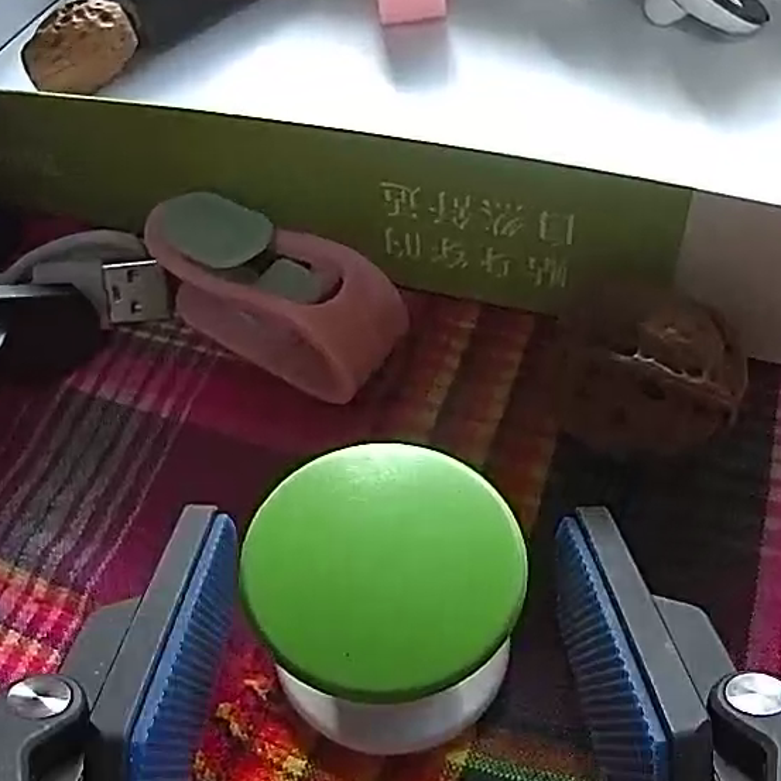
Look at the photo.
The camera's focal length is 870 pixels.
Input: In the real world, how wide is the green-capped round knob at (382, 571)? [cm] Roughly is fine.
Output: My estimate is 3 centimeters.
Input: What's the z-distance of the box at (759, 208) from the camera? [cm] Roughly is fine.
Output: The depth is 12 centimeters.
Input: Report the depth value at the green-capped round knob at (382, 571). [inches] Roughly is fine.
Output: 4 inches from the camera.
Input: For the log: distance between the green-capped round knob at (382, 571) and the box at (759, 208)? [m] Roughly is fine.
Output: My estimate is 0.08 meters.
